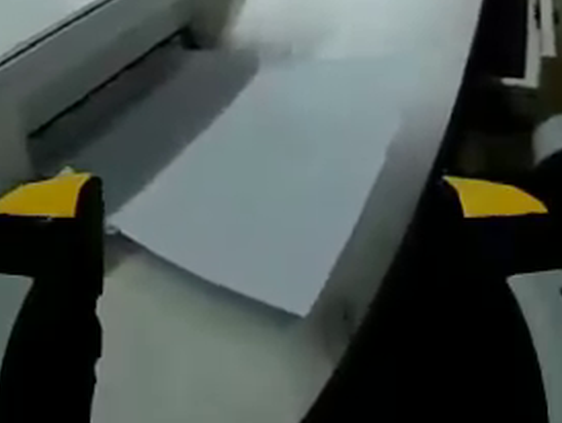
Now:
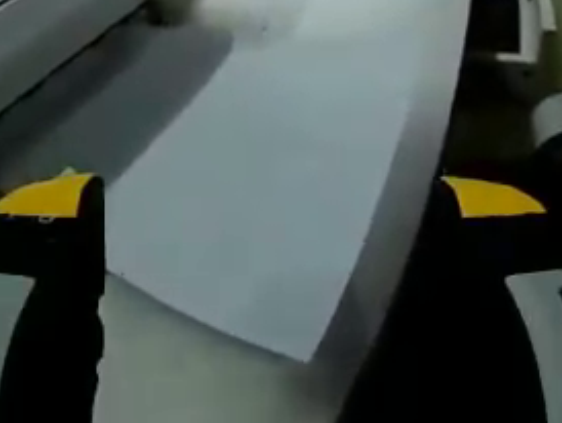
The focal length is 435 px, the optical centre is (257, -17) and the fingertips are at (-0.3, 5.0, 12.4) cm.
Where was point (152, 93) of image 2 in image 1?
[185, 108]
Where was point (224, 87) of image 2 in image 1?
[250, 104]
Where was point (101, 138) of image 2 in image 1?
[137, 146]
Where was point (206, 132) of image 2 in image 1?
[232, 139]
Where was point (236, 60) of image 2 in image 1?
[262, 80]
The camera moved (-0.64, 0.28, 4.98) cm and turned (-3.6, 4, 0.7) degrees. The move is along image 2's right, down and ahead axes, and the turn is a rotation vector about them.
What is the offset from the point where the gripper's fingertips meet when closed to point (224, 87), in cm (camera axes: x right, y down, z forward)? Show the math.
Match in image 1: (250, 104)
Lens distortion: small
Without the rotation = (250, 104) rotated by (3.6, -4, -0.7) degrees = (221, 76)
Shift in y = 76 - 87 = -11 px
Pixels from centre = 76 - (-17) = 93 px
Depth = (focal length * move down - pixels from centre * move ahead) / shift = (435 * 0.28 - 93 * 4.98) / (-11) = (121.8 - 463.14) / (-11) = -341.34 / (-11) = 31.0 cm
Right of the camera = (x - centre x) * depth / focal length = (224 - 257) * 31.0 / 435 = -2.4 cm
Down from the camera = (y - centre y) * depth / focal length = (87 - (-17)) * 31.0 / 435 = 7.4 cm
Offset = (right, down, depth) - fingertips = (-2.4, 7.4, 31.0) - (-0.3, 5.0, 12.4) = (-2.1, 2.4, 18.6) cm
Would the fingertips close on that exact spot? no
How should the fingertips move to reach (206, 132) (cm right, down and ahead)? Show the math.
Match in image 1: (232, 139)
Lens distortion: too large to triangulate
Estimated depth ≈ 25.9 cm
Right of the camera ≈ -3.2 cm
Down from the camera ≈ 9.3 cm
Offset = (right, down, depth) - fingertips = (-3.2, 9.3, 25.9) - (-0.3, 5.0, 12.4) = (-2.9, 4.3, 13.5) cm
Would the fingertips close on that exact spot? no
